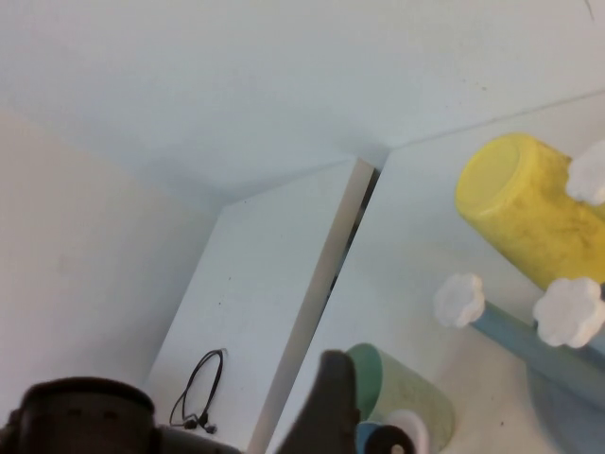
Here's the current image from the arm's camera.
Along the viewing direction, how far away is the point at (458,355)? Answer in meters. Looks like 0.514 meters.
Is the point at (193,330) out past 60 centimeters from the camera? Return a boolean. True
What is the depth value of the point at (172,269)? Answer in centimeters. Looks like 168.0 centimeters.
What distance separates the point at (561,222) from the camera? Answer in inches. Around 12.6 inches.
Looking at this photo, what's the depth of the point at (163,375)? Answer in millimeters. 1241 millimeters from the camera.
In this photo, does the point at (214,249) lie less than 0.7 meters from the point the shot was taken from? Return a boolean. False
